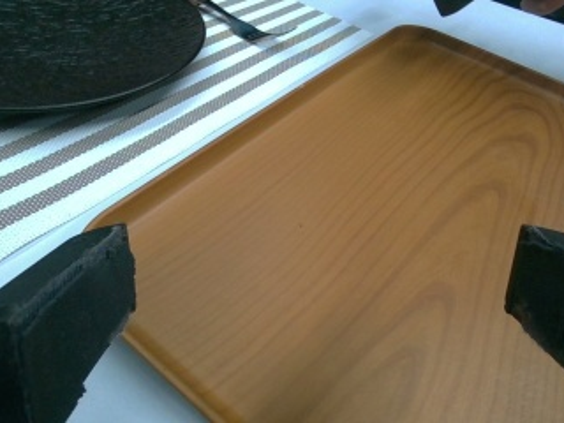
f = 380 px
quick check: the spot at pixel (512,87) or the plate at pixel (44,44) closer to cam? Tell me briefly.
The plate at pixel (44,44) is the nearer one.

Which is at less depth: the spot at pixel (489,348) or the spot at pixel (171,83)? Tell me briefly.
The spot at pixel (489,348) is closer.

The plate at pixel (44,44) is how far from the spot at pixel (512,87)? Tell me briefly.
Somewhere around 376 millimeters.

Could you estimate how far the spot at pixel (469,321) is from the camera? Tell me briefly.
It's 175 millimeters away.

